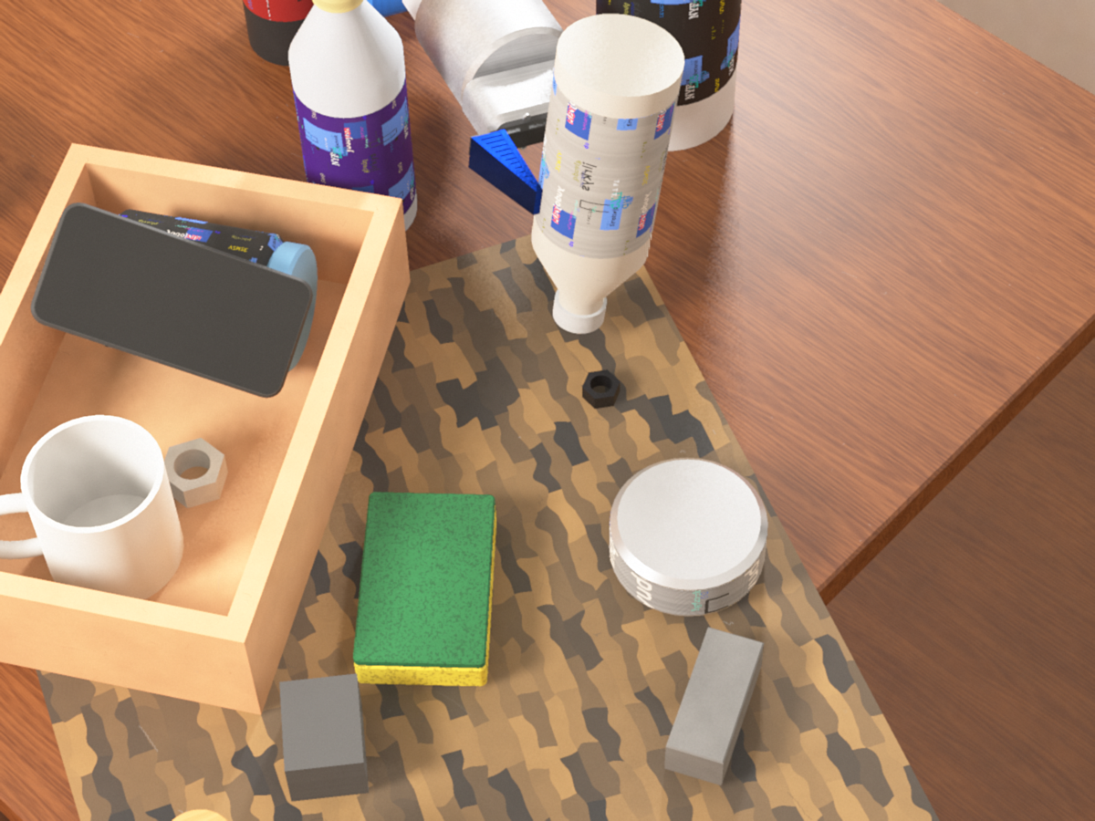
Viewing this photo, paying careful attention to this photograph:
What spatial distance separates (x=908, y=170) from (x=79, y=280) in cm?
51.6

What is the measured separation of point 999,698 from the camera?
6.962ft

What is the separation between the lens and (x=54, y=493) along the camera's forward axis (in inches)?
50.23

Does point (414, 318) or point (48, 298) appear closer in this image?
point (48, 298)

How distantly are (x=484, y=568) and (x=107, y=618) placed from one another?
202 millimetres

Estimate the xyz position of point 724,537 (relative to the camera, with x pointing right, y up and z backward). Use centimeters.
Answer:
(9.4, -6.8, -125.2)

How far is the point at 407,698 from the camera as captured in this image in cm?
123.8

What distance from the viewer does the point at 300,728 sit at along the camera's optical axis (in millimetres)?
1191

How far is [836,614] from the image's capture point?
2.176m

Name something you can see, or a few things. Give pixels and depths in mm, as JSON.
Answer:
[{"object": "block", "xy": [323, 737], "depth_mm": 1187}, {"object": "bottle", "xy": [603, 159], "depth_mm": 1229}]

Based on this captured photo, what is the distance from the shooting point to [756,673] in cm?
122.6

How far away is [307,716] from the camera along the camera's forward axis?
1.194 metres

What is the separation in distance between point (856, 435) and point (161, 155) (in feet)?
1.545

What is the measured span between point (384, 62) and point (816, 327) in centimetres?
29.6

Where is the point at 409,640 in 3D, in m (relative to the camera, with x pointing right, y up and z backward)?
(-0.072, -0.121, -1.229)

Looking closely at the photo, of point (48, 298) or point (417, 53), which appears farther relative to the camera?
point (417, 53)

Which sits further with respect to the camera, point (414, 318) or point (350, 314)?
point (414, 318)

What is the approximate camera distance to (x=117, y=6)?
1.545m
